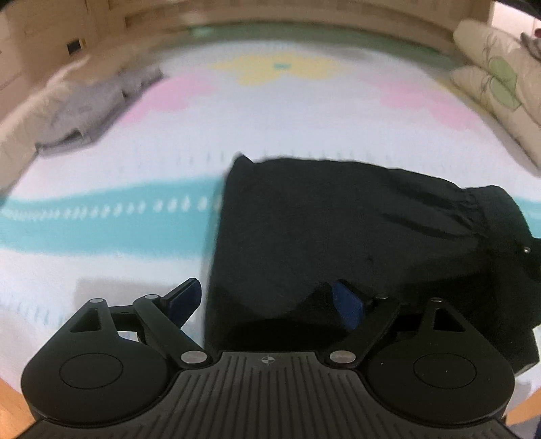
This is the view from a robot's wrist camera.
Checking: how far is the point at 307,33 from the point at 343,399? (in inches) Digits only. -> 44.3
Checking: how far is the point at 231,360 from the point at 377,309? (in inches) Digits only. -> 2.2
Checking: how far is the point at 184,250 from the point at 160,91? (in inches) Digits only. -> 16.7
